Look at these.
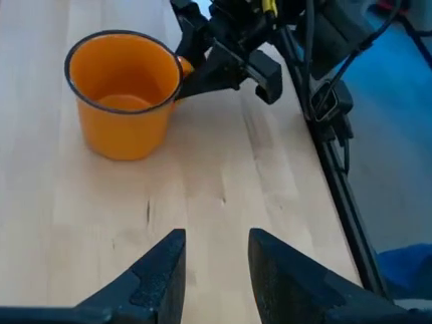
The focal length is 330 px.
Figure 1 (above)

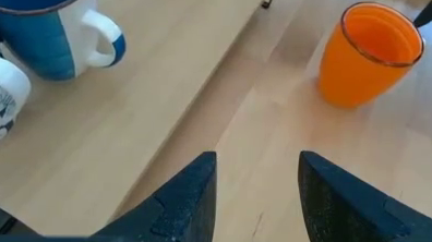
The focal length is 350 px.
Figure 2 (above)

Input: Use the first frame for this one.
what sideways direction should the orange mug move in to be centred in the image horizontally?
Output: right
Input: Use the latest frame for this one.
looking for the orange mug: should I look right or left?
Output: right
